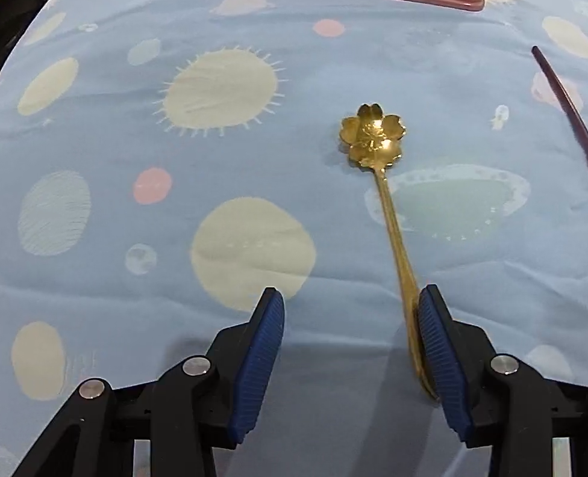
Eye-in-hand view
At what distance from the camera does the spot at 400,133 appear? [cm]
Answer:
15.1 cm
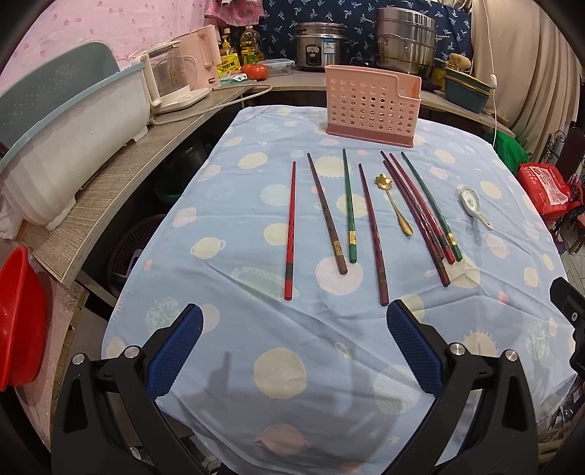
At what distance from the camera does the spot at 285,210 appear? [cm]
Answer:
29.2 cm
